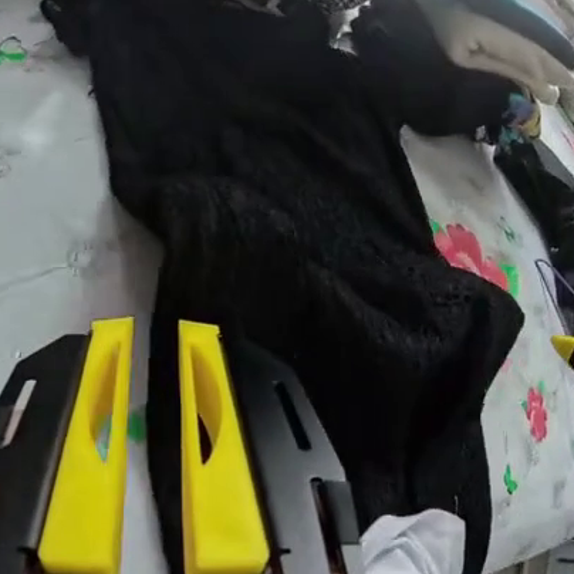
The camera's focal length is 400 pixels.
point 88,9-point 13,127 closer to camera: point 13,127
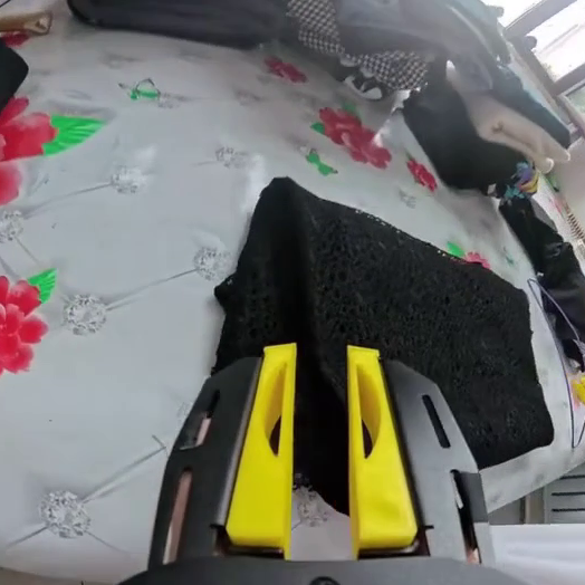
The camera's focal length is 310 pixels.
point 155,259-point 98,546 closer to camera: point 98,546
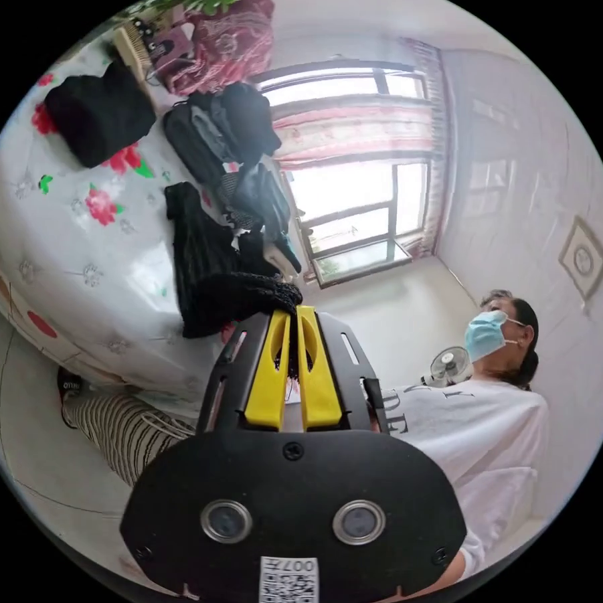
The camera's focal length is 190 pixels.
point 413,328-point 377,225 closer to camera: point 413,328
